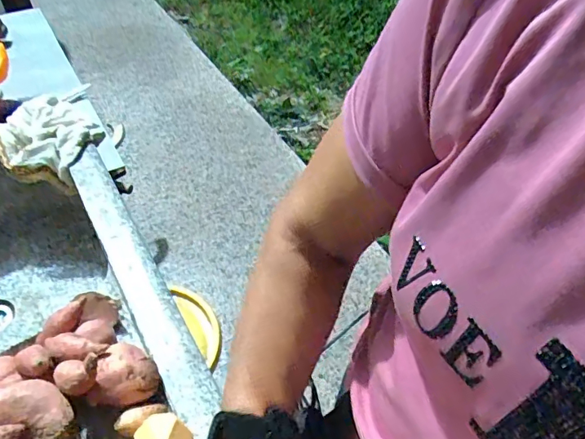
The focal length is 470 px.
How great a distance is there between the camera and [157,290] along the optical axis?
66.4cm

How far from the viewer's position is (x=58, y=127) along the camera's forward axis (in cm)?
84.0

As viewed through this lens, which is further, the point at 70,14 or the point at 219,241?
the point at 70,14

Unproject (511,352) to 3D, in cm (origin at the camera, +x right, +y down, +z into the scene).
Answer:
(9.0, 5.5, 20.0)

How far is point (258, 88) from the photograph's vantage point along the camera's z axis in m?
2.636

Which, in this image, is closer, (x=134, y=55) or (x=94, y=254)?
(x=94, y=254)

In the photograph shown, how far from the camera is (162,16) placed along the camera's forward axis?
2.501m

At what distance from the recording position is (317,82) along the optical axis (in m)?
2.706

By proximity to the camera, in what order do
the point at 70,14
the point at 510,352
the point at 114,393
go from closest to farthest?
1. the point at 510,352
2. the point at 114,393
3. the point at 70,14

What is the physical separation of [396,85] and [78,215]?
0.801 m

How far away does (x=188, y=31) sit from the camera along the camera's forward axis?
263.7 centimetres

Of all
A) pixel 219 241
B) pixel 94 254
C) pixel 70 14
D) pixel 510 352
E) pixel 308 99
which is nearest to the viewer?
pixel 510 352

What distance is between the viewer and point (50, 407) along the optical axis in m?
0.477

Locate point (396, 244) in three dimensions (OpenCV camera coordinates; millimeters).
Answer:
(56, 13, 258)

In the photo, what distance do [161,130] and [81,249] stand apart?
118.2 cm

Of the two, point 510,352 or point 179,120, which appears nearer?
point 510,352

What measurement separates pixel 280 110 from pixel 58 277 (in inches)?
72.76

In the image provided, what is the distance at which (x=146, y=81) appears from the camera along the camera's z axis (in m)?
2.121

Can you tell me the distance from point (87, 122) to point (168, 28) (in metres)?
1.736

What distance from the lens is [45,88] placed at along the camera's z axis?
4.614 feet

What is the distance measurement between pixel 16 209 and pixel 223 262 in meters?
0.814

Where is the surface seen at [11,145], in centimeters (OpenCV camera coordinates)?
(-50.2, -13.2, 81.7)

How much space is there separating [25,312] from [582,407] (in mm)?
899
